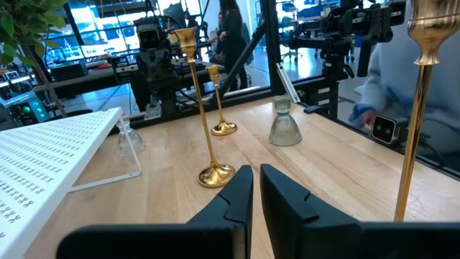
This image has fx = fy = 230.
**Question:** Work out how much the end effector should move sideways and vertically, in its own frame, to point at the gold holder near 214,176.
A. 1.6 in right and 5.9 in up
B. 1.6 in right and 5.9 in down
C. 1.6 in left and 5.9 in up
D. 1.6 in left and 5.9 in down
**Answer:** D

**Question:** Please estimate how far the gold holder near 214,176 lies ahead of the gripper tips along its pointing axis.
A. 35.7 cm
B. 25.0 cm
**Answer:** B

